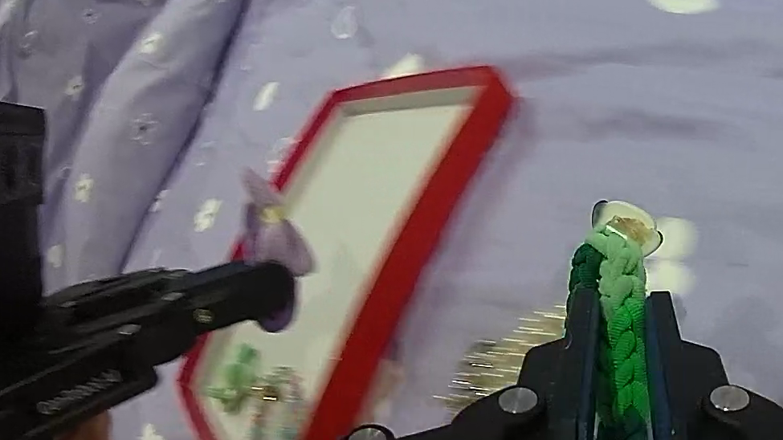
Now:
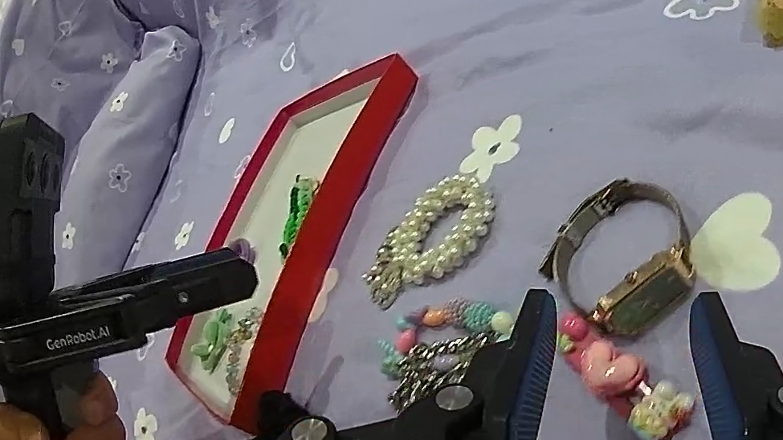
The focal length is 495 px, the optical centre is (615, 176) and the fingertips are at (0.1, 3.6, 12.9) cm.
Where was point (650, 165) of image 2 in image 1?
out of view
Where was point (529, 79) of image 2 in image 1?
[698, 164]
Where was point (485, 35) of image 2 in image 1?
[622, 68]
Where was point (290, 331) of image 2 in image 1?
[333, 422]
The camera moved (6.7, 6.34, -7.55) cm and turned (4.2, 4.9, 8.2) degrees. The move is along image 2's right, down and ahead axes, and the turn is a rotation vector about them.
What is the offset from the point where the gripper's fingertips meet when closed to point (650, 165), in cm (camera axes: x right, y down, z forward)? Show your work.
Same point in image 1: out of view, so can't triangulate
Depth by eye ≈ 21.4 cm
Right of the camera = (x - centre x) × depth / focal length = (650 - 615) × 21.4 / 495 = 1.5 cm
Down from the camera = (y - centre y) × depth / focal length = (165 - 176) × 21.4 / 495 = -0.5 cm
From the fingertips = (right, down, depth) - fingertips = (1.5, -0.5, 21.4) - (0.1, 3.6, 12.9) = (1.4, -4.1, 8.5) cm
Between the fingers? no
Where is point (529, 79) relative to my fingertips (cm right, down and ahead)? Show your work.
Same point in image 1: (698, 164)
Lens distortion: small
Without the rotation = (698, 164) rotated by (-4.2, -4.9, -8.2) degrees = (655, 192)
Shift in x = 655 - 529 = 126 px
Pixels from centre = 655 - 615 = 40 px
Depth = (focal length × move right - pixels from centre × move ahead) / shift = (495 × 6.7 - 40 × (-7.55)) / 126 = (3316.5 - (-302)) / 126 = 3618.5 / 126 = 28.7 cm
Right of the camera = (x - centre x) × depth / focal length = (529 - 615) × 28.7 / 495 = -5.0 cm
Down from the camera = (y - centre y) × depth / focal length = (79 - 176) × 28.7 / 495 = -5.6 cm
From the fingertips = (right, down, depth) - fingertips = (-5.0, -5.6, 28.7) - (0.1, 3.6, 12.9) = (-5.1, -9.2, 15.8) cm
Between the fingers? no
